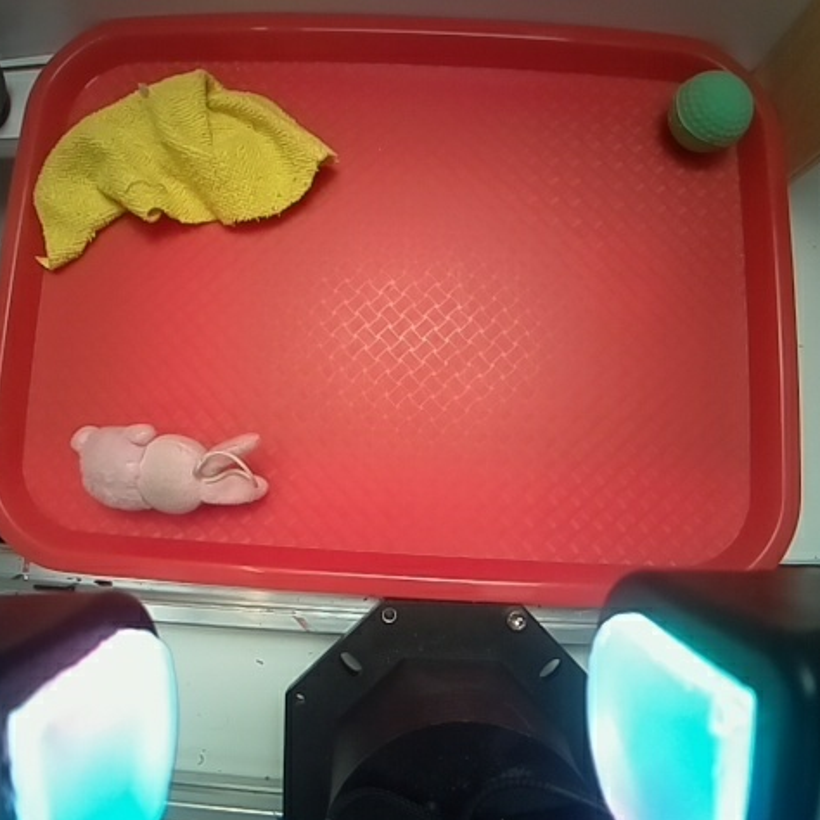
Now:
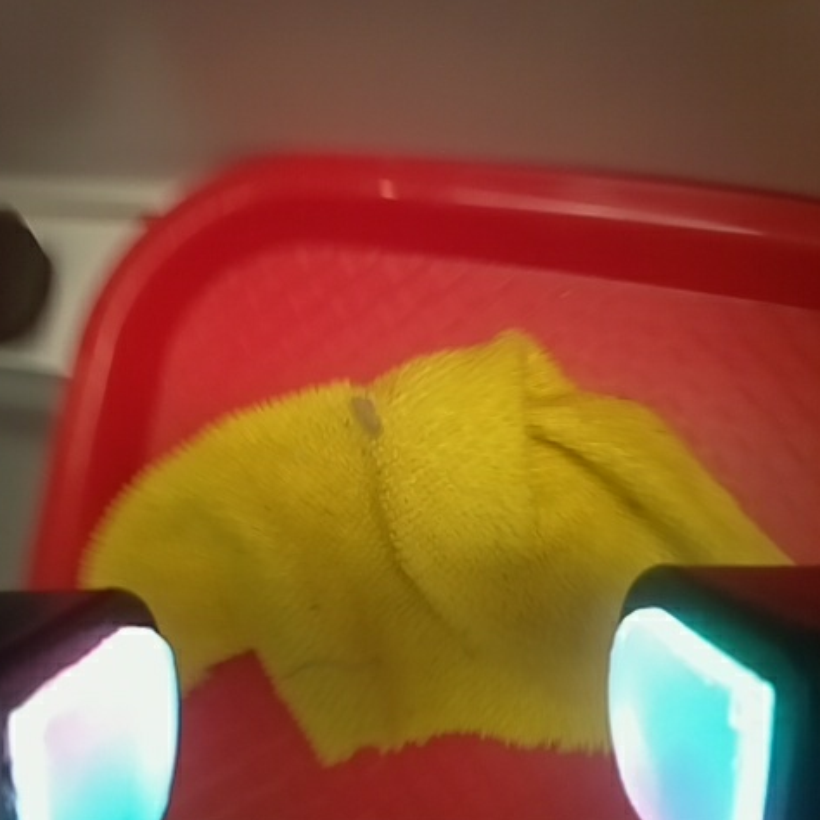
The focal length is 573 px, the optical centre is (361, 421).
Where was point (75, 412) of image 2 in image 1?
[28, 131]
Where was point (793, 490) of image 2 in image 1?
[330, 127]
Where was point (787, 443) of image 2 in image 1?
[326, 110]
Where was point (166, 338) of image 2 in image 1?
[68, 107]
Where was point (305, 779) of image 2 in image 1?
[139, 276]
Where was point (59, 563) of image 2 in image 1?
[23, 191]
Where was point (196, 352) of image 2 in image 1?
[82, 113]
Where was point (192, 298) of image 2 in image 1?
[79, 91]
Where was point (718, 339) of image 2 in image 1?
[297, 76]
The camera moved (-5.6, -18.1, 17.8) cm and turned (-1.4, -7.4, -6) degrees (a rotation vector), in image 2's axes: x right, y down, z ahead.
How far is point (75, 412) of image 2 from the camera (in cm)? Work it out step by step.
In image 1: (28, 131)
Lens distortion: too large to triangulate
Depth: about 13.6 cm
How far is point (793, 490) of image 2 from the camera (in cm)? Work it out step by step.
In image 1: (330, 127)
Lens distortion: too large to triangulate
Depth: about 12.0 cm
